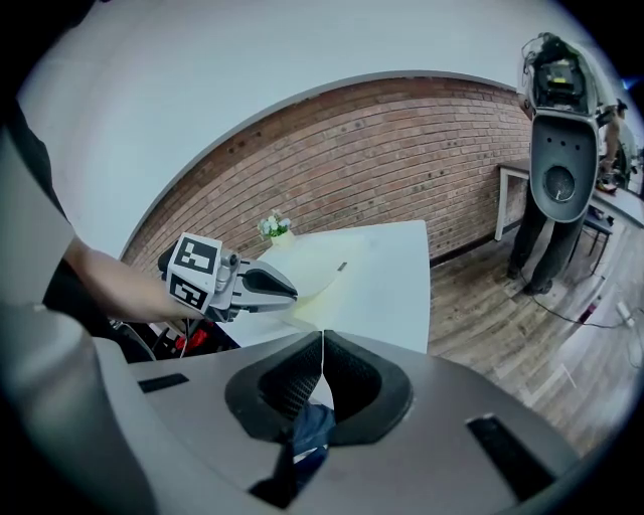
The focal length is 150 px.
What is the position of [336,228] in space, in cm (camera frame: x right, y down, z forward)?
(9.1, -19.8, 102.2)

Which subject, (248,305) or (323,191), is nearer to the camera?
(248,305)

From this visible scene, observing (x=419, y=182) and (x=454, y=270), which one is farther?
(x=454, y=270)

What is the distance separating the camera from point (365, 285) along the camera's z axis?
380mm

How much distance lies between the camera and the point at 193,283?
0.149m

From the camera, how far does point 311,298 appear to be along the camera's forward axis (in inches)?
16.48

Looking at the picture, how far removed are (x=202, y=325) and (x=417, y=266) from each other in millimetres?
1209

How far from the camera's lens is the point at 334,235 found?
0.691 m

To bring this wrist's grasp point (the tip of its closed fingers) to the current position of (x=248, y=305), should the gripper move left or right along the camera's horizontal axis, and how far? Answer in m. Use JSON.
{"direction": "left", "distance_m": 0.104}

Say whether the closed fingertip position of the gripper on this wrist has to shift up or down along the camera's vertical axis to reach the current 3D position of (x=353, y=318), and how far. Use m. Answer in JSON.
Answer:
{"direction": "down", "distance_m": 0.078}

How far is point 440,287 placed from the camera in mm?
1047

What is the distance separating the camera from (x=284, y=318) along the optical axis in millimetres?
391

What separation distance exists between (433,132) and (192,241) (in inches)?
50.89

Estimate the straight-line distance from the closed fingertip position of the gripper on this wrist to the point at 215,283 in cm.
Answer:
16.5

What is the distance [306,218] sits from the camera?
981 mm

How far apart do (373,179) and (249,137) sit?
2.605 feet

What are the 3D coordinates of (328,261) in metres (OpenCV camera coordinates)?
(0.019, 0.011, 0.534)

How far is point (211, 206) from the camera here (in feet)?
2.947

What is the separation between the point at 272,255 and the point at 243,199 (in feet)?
1.517

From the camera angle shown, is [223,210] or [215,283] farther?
[223,210]

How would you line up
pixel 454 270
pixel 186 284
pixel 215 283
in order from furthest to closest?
pixel 454 270 > pixel 215 283 > pixel 186 284

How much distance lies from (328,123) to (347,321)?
0.970 m

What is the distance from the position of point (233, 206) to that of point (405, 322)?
1.102m

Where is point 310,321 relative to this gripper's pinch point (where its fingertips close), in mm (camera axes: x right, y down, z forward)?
(-24, 101, 247)

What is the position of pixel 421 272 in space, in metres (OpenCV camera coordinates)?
(0.237, 0.034, 0.333)

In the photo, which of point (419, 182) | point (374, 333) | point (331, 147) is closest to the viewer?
point (374, 333)

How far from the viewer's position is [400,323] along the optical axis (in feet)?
0.854
